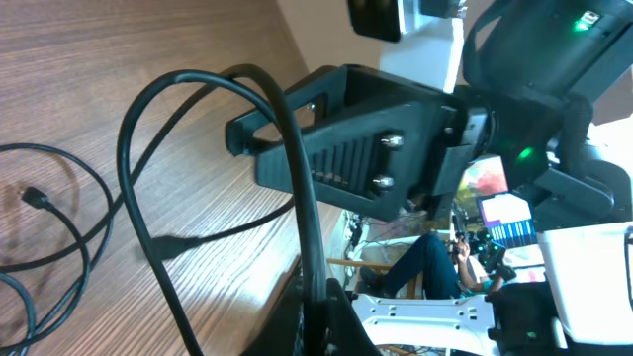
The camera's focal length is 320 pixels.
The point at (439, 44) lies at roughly 158 mm from the camera.
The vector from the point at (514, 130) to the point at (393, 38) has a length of 107 mm.
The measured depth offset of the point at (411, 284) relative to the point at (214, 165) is 1241 mm.
